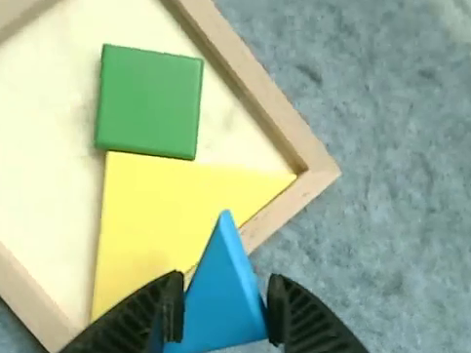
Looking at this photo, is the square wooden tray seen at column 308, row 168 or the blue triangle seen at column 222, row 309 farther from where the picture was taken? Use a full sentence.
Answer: Measured from the camera, the farther of the square wooden tray seen at column 308, row 168 and the blue triangle seen at column 222, row 309 is the square wooden tray.
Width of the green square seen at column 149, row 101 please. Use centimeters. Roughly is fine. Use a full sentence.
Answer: From the image, the width of the green square seen at column 149, row 101 is estimated at 3 centimeters.
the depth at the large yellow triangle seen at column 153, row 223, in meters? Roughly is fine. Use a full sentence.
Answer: The large yellow triangle seen at column 153, row 223 is at a depth of 0.15 meters.
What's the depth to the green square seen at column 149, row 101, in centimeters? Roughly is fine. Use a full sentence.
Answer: The camera sees the green square seen at column 149, row 101 at a depth of 15 centimeters.
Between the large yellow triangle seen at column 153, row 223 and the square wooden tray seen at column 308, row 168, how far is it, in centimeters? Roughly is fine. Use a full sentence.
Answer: The square wooden tray seen at column 308, row 168 and the large yellow triangle seen at column 153, row 223 sit about 6 centimeters from each other.
